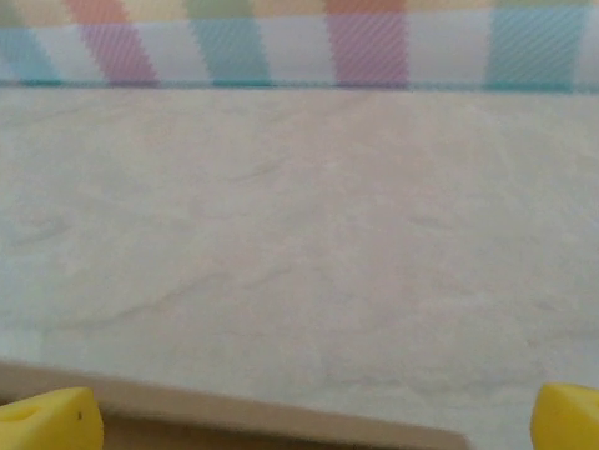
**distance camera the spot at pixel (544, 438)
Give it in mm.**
89

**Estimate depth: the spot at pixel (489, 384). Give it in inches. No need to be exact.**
13

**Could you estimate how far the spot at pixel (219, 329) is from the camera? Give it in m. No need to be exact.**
0.41

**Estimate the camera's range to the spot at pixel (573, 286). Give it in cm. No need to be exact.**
37

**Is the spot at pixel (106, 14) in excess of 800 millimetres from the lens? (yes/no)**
No

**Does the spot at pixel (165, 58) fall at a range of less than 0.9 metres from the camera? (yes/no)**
Yes

